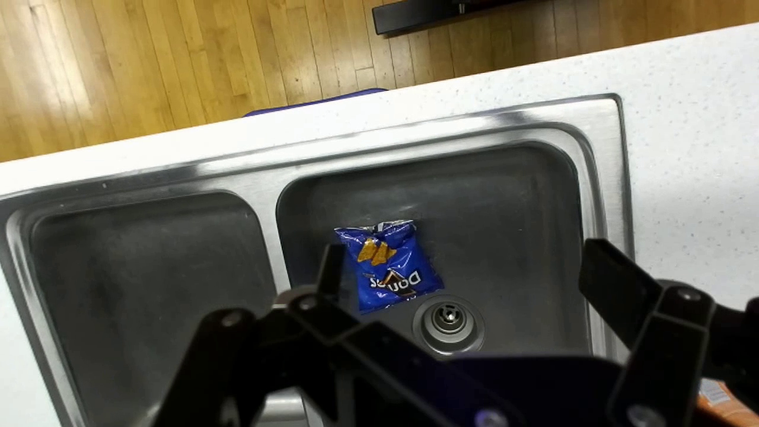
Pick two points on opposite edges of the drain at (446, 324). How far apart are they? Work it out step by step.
True span ≈ 11.1 cm
Endpoints: (412, 324), (483, 324)
Span in the image = 483 − 412 = 71 px
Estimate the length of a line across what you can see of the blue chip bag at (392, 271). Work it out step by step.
True span ≈ 11.8 cm
Endpoints: (378, 224), (402, 300)
Span in the image = √((402 − 378)² + (300 − 224)²) = 80 px
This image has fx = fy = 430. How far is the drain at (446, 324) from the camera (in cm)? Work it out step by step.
Distance = focal length × true span ÷ span in the image = 430 × 11.1 ÷ 71 = 67.2 cm
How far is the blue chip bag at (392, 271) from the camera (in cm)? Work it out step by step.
Distance = focal length × true span ÷ span in the image = 430 × 11.8 ÷ 80 = 63.4 cm
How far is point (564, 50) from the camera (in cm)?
121.4
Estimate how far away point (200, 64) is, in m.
1.395
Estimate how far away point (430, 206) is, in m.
0.633
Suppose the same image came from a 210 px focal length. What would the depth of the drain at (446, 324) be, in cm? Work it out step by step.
Distance = focal length × true span ÷ span in the image = 210 × 11.1 ÷ 71 = 32.8 cm
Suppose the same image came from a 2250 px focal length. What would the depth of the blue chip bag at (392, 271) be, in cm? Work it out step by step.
Distance = focal length × true span ÷ span in the image = 2250 × 11.8 ÷ 80 = 331.9 cm
